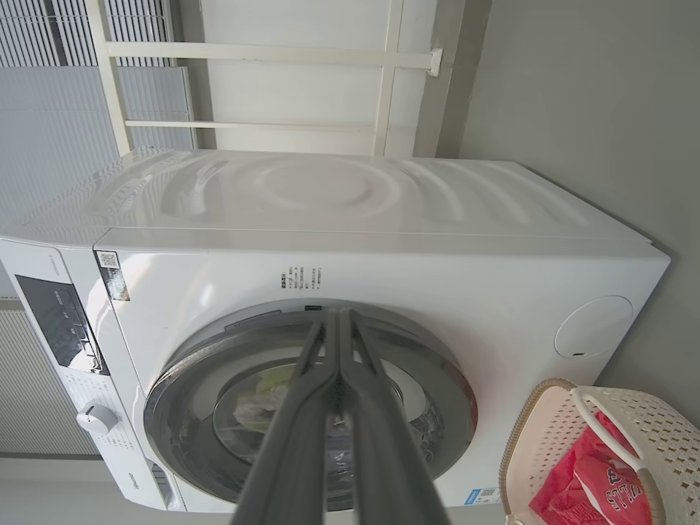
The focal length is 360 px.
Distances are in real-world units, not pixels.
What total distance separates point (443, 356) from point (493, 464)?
1.099 ft

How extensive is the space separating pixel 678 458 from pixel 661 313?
174mm

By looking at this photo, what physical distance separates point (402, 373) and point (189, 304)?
270 mm

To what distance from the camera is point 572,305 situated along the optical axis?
44.7 centimetres

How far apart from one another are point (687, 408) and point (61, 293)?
0.746 meters

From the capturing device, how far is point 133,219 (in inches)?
16.88

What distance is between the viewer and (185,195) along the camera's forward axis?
49.8cm

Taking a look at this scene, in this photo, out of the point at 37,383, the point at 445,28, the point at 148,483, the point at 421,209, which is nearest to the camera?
the point at 421,209

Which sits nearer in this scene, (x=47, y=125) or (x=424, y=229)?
(x=424, y=229)

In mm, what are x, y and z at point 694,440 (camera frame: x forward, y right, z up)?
(386, 370, -191)

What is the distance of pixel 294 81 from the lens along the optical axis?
1.018 metres

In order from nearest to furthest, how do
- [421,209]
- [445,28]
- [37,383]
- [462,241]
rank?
[462,241] → [421,209] → [445,28] → [37,383]

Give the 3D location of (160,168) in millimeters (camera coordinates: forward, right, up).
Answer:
(597, -328, 164)

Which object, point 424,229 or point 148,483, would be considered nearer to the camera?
point 424,229

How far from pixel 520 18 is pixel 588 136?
0.359m

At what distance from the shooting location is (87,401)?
496 millimetres

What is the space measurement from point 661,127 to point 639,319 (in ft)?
0.803

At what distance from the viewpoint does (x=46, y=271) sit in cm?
38.4

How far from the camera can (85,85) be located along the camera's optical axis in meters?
0.938

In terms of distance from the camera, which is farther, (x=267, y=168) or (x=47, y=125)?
(x=47, y=125)

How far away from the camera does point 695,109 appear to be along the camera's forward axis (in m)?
0.409

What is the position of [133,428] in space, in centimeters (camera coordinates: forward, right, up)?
(52.3, -33.1, -25.5)

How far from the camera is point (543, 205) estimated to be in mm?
550
